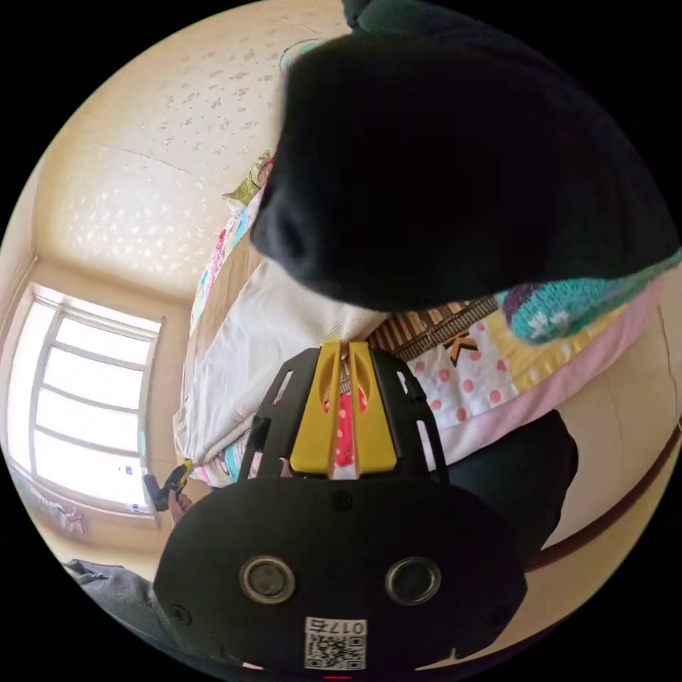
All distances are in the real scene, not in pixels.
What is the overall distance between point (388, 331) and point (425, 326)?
0.135 ft

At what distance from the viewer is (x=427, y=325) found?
0.619 ft

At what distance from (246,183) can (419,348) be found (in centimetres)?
162.2

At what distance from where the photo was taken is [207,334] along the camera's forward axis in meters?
0.860

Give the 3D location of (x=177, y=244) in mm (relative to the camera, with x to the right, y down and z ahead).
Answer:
(-1611, -1023, 1406)

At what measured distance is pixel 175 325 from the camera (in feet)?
6.131

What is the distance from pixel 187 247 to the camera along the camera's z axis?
147.7 centimetres

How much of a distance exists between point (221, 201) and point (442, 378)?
199.5 cm

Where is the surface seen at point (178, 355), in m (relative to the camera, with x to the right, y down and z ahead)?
(-1.811, 0.074, 1.784)

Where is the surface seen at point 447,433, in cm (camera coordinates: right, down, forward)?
(9.6, 7.7, 15.7)

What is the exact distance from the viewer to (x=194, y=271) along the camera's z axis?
1.733 m

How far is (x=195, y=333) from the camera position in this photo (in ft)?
3.878

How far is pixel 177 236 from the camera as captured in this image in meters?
1.329

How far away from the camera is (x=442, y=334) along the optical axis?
17.8cm

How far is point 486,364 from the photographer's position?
0.477 feet

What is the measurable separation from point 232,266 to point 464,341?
3.173 feet
